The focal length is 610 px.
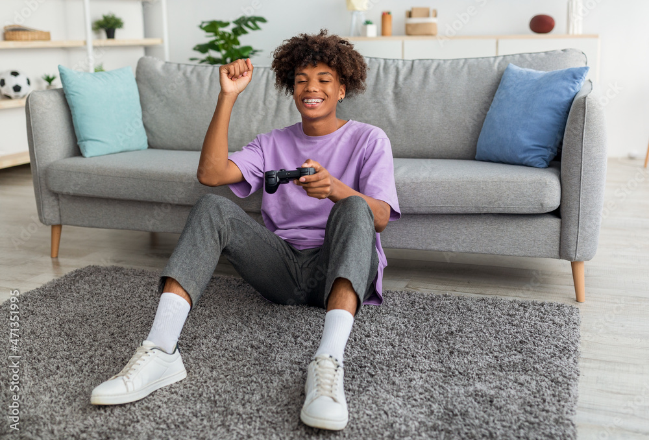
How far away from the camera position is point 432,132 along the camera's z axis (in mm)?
2436

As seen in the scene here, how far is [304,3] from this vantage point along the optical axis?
521 centimetres

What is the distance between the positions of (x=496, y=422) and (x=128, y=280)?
4.60ft

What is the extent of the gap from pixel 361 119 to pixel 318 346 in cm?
126

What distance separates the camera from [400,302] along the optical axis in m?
1.94

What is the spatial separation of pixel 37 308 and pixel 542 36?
3.82 m

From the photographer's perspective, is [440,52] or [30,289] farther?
[440,52]

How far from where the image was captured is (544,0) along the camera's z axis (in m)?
4.61

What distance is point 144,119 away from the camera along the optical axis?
277cm

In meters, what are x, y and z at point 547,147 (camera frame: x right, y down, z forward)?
(0.77, -0.25, 2.11)

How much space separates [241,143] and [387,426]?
1.61 meters

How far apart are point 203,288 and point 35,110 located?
143 centimetres

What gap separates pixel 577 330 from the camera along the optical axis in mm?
1727

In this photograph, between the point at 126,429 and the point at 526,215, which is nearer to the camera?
the point at 126,429

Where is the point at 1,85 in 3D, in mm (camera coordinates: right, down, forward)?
(-2224, -923, 4199)

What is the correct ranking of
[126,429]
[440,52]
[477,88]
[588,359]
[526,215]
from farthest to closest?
[440,52]
[477,88]
[526,215]
[588,359]
[126,429]

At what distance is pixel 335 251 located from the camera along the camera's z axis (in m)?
1.40

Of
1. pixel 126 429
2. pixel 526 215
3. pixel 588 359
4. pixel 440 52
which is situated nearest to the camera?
pixel 126 429

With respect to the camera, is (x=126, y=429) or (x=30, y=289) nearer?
(x=126, y=429)

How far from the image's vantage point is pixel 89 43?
15.3 ft

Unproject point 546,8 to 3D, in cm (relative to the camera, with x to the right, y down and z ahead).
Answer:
(168, -160, 462)

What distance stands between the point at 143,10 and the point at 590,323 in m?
5.15

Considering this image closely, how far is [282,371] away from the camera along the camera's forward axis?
1491mm
